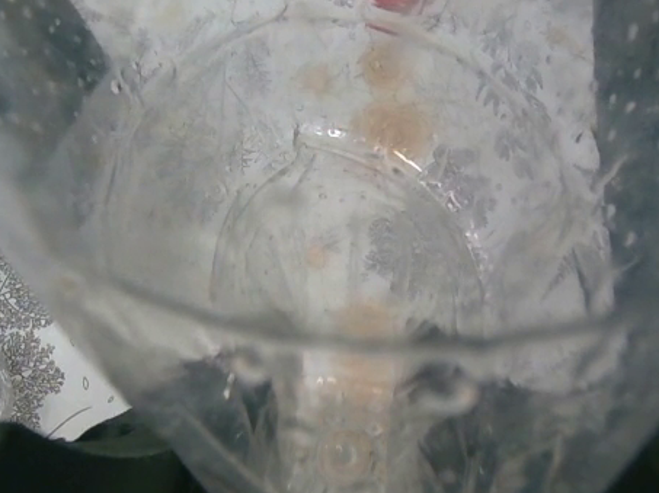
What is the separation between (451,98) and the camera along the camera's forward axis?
12.14 inches

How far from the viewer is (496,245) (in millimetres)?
283

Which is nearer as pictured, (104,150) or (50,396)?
(50,396)

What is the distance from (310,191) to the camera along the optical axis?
28.6cm

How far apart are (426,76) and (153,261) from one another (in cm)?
17.4

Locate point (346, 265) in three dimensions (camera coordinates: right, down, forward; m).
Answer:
(0.009, 0.009, 0.273)

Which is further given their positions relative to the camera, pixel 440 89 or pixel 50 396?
pixel 440 89

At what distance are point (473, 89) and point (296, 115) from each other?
98 millimetres

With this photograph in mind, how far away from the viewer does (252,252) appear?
0.275 metres

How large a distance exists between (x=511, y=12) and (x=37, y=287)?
0.293 meters

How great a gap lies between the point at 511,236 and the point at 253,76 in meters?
0.160

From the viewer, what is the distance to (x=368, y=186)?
289 millimetres

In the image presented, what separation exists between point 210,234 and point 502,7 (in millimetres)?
209

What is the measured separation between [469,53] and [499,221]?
0.326ft

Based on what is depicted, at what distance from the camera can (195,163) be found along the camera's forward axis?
29.2cm

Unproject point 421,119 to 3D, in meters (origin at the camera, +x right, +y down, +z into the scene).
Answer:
(0.049, -0.067, 0.305)

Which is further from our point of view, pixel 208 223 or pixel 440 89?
pixel 440 89

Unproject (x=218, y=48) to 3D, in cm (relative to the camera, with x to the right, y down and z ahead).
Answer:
(-6.0, -10.8, 31.6)

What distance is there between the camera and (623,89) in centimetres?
31.2

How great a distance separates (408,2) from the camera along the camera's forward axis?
0.325 metres

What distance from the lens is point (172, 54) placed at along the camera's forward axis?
315 millimetres
